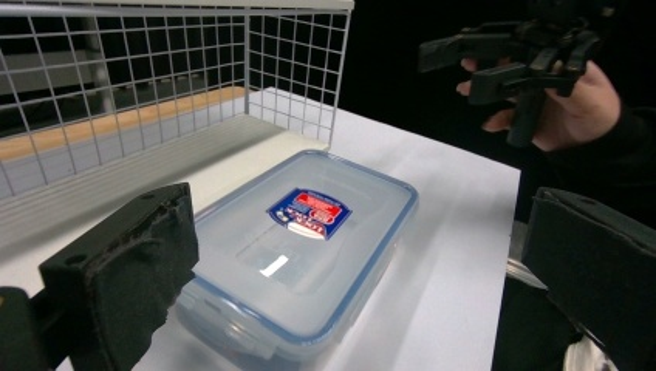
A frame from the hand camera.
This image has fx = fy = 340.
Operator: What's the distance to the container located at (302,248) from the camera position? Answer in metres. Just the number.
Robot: 0.216
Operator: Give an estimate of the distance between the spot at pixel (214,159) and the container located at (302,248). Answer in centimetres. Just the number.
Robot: 23.5
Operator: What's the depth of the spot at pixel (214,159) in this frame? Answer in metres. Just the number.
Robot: 0.405
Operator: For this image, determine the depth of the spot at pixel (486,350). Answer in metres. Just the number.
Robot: 0.248
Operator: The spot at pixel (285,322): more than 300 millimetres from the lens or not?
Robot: Nope
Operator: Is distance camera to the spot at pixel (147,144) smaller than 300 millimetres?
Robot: Nope
